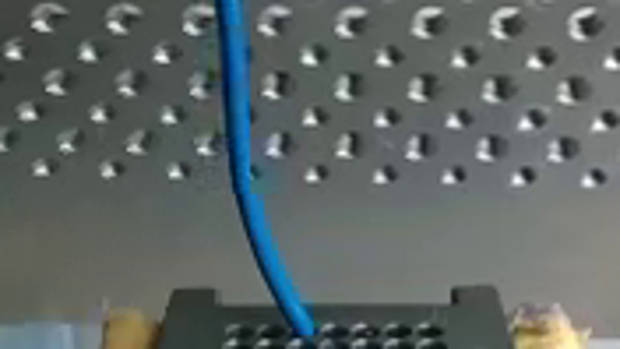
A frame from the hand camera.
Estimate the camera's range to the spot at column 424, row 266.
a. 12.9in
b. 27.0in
a
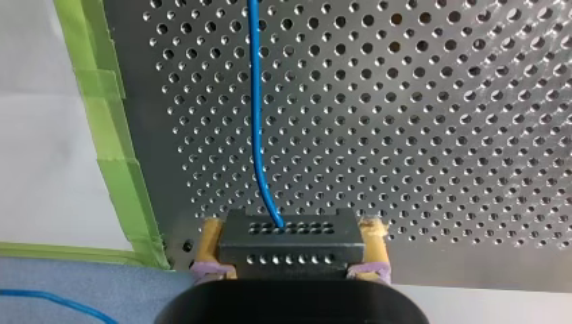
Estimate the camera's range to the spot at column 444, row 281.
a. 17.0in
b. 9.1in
a
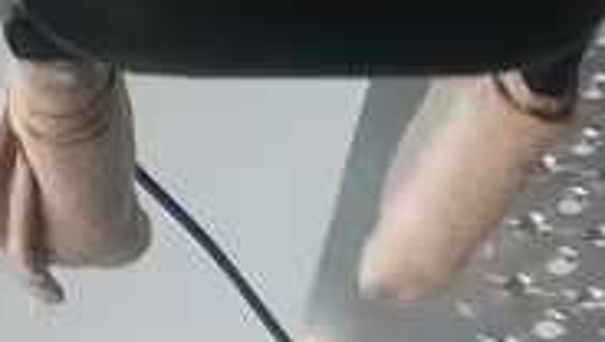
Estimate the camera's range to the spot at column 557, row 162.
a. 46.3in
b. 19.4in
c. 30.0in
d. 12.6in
d
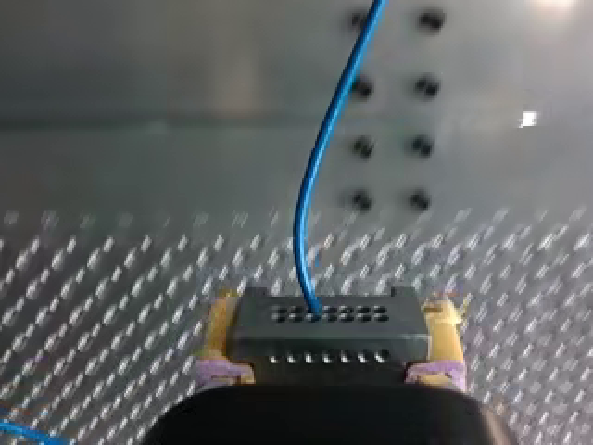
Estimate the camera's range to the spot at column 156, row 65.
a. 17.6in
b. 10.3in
b
